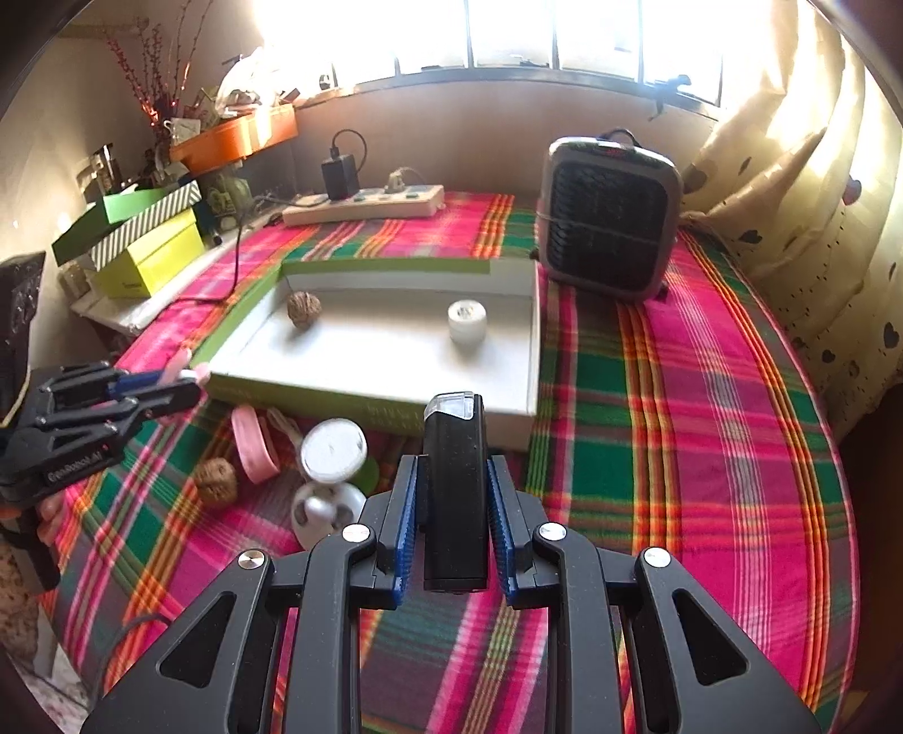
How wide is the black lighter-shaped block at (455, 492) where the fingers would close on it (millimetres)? approximately 19 millimetres
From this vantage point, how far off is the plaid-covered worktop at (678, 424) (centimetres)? approximately 18.6 centimetres
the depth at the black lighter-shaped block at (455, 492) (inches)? approximately 4.1 inches
